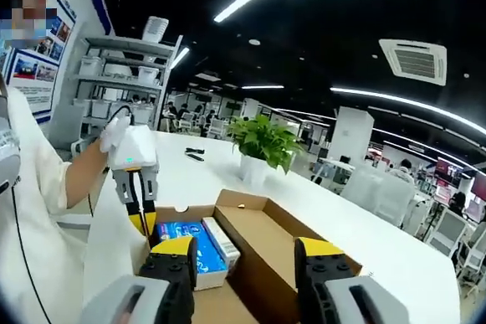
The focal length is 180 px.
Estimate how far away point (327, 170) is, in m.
4.10
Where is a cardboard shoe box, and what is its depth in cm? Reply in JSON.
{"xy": [254, 296], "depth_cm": 22.8}
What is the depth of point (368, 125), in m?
4.17
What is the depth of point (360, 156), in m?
4.31
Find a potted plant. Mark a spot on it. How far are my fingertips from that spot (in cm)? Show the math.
Where the fingertips would meet: pixel (254, 231), depth ≈ 12.8 cm
Potted plant: pixel (265, 143), depth ≈ 77.8 cm
Ahead = object depth - fingertip depth = 77.8 - 12.8 = 65.0 cm
Right of the fingertips ≈ 10.3 cm
Down from the fingertips ≈ -12.6 cm
Distance = √(ahead² + right² + down²) = √(65.0² + 10.3² + (-12.6)²) = 67.0 cm
